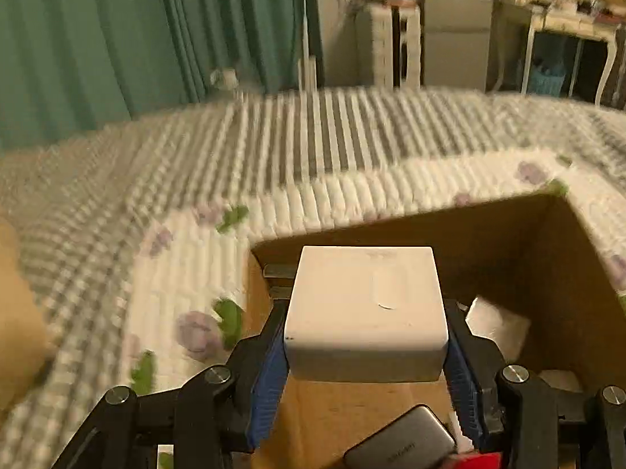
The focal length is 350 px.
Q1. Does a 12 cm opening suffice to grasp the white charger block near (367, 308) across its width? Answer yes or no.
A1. Yes.

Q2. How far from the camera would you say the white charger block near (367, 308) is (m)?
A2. 0.106 m.

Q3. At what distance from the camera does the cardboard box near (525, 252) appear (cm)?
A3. That's 27.9 cm.

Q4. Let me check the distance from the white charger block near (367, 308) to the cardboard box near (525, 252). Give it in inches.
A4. Straight line: 8.7 in.

